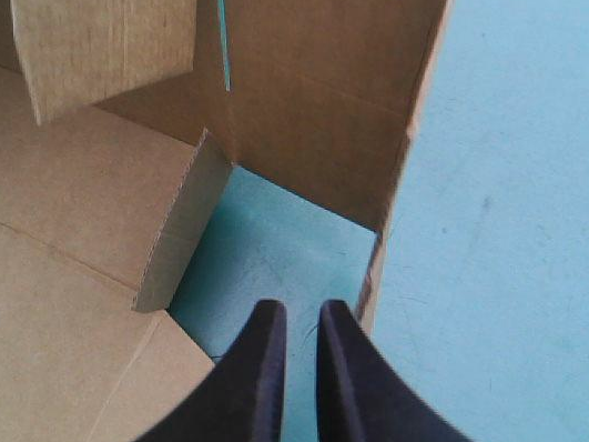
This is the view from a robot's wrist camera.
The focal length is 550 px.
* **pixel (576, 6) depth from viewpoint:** 0.44 m.
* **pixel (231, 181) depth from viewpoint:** 0.40 m.
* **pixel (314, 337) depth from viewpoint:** 0.36 m.
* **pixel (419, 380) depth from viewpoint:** 0.35 m.
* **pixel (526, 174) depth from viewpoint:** 0.40 m.
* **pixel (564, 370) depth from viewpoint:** 0.35 m.
